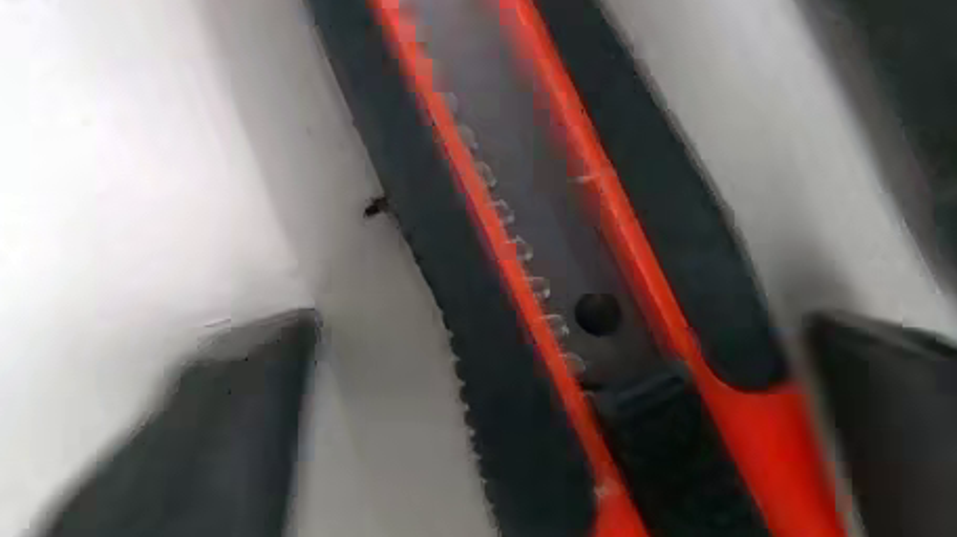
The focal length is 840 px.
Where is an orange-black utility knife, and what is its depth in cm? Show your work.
Pixel: (542, 252)
Endpoints: (440, 309), (718, 203)
Size in pixels = sqrt((718 - 440)^2 + (309 - 203)^2) = 298 px
Real size: about 3.3 cm
Distance from the camera = focal length * real size / size in pixels = 840 * 3.3 / 298 = 9.3 cm
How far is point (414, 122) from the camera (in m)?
0.093
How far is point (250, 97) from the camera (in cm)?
10.4
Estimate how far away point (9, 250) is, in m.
0.101
